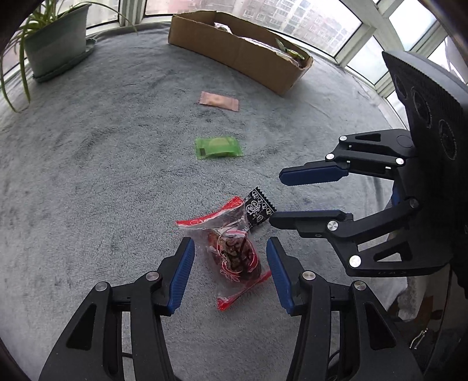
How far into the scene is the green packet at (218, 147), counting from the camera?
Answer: Close to 172 millimeters.
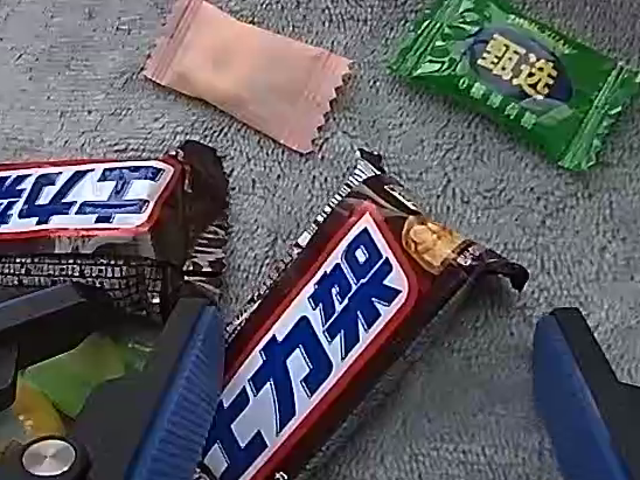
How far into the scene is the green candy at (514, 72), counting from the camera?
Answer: Close to 138 millimeters.
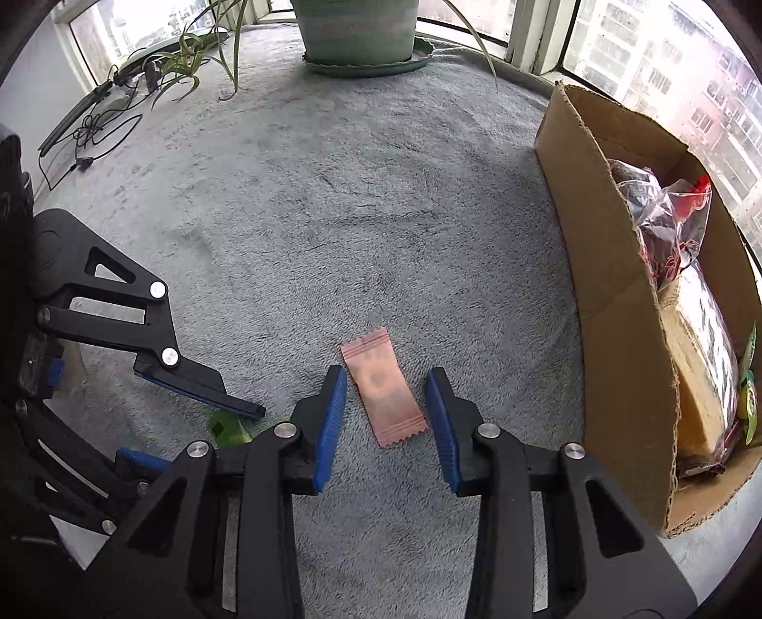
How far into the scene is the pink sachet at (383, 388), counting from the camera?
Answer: Close to 121 millimeters.
